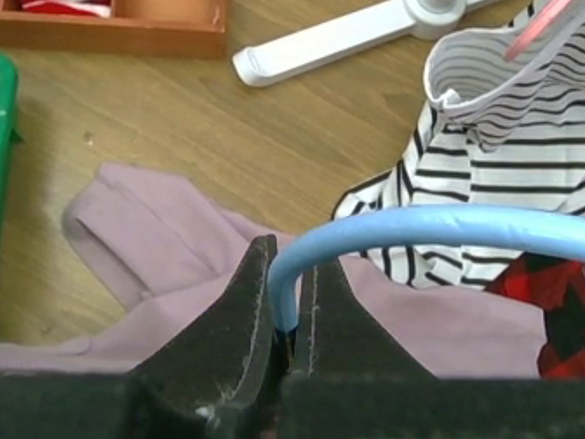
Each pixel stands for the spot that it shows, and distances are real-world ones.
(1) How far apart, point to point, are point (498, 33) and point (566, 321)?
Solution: Just about 10.9 inches.
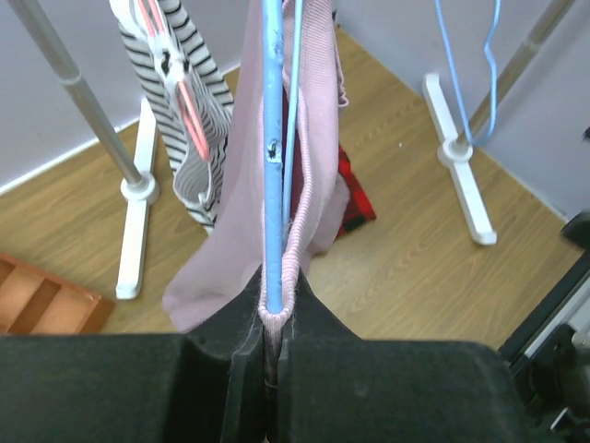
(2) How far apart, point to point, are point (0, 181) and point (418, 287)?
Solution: Just about 28.1 inches.
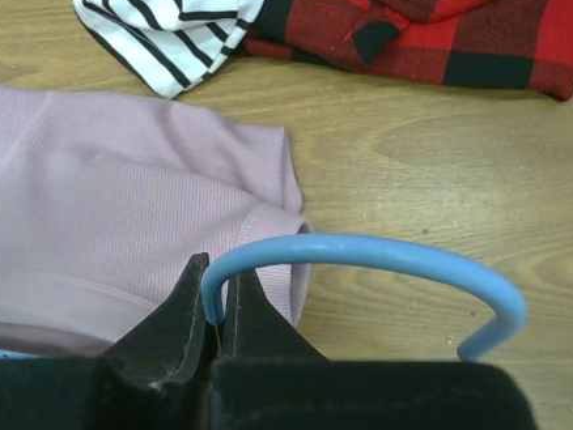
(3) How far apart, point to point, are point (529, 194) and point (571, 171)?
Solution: Just about 0.9 inches.
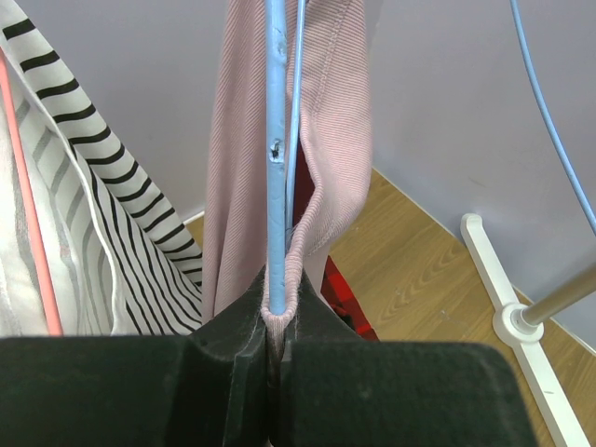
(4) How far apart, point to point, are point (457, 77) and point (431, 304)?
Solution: Just about 12.5 inches.
